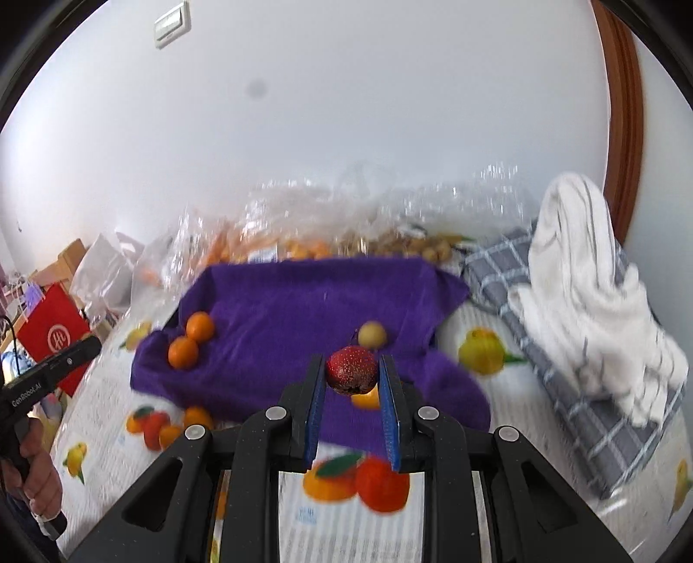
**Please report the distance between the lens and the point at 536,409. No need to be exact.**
18 cm

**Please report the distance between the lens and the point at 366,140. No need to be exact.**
36 cm

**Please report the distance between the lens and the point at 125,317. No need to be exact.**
37 cm

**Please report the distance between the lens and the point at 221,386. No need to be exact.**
25 cm

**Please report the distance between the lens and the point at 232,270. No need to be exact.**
37 cm

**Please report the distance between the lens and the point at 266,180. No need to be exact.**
40 cm

